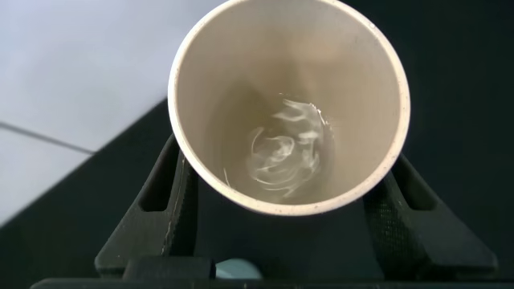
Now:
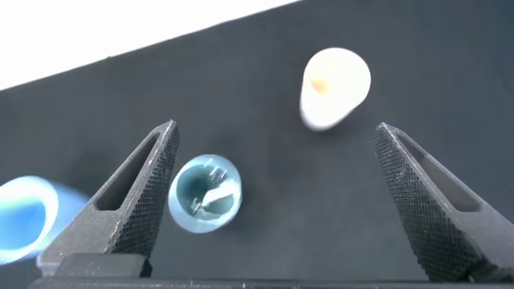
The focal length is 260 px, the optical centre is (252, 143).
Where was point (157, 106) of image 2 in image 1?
hidden
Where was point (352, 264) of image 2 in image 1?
out of view
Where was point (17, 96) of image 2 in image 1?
[13, 225]
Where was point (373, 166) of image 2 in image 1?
hidden
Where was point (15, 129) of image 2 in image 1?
[19, 261]
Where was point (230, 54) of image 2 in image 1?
hidden
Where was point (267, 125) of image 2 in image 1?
hidden
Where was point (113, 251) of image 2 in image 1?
on the gripper
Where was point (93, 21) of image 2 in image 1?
[51, 133]
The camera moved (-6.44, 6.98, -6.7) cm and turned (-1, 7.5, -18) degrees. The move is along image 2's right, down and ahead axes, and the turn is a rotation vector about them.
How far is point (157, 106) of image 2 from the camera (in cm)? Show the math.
Match in image 1: hidden, so can't triangulate
Depth ≈ 40.9 cm
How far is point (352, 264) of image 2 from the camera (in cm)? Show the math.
Match in image 1: out of view, so can't triangulate
Depth ≈ 32.9 cm
